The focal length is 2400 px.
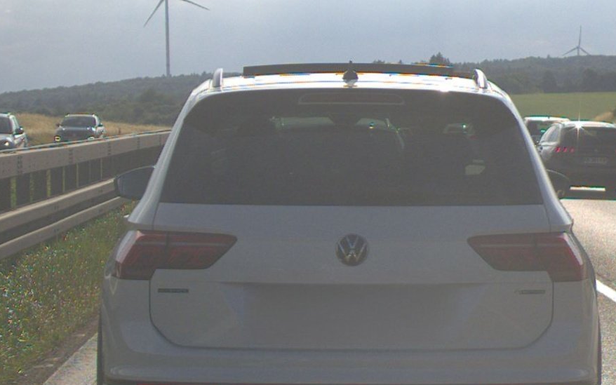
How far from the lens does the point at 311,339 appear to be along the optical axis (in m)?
8.18

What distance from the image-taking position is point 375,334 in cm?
791

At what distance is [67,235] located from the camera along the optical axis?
64.6ft

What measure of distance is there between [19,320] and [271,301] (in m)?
6.88

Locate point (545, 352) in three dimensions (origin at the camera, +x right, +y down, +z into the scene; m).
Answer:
(0.79, 0.53, 8.00)

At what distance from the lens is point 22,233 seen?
17.4 m

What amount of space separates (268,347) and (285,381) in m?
0.12

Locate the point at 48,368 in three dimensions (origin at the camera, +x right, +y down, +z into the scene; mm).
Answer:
(-1515, 1024, 14137)

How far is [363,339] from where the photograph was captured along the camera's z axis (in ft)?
27.0

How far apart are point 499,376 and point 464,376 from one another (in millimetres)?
119

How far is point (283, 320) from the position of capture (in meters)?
7.72

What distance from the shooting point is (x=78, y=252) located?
18971 millimetres

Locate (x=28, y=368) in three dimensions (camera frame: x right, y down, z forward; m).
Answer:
(-1.58, 0.99, 13.64)

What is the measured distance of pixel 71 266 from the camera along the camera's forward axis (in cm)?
1773

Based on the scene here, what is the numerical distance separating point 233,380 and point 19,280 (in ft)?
28.2

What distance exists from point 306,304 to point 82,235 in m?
13.3

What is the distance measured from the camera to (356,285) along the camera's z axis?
325 inches

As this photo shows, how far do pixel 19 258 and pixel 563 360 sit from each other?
9.64 metres
